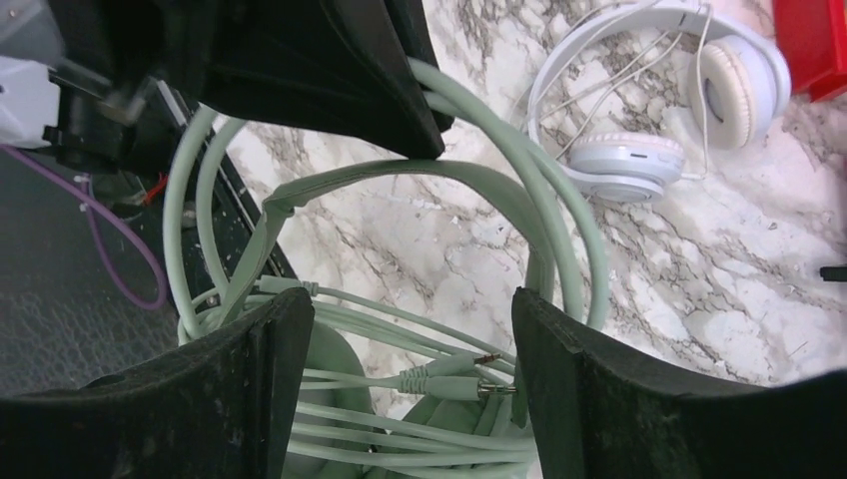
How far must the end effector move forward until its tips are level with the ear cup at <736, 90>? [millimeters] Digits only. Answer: 222
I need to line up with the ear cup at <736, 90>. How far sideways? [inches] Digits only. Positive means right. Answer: 10
